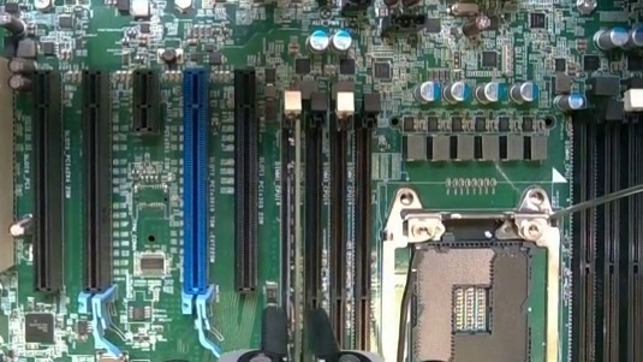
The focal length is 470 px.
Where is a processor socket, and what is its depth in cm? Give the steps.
Position in the image: (469, 303)
Endpoints: (381, 285), (560, 285)
Apparent size = 560 - 381 = 179 px
Physical size ~ 7.8 cm
Distance from the camera = focal length * physical size / apparent size = 470 * 7.8 / 179 = 20.5 cm
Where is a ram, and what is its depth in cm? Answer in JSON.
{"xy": [291, 214], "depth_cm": 19.9}
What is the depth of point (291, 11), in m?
0.199
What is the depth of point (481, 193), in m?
0.200
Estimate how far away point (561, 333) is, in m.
0.201
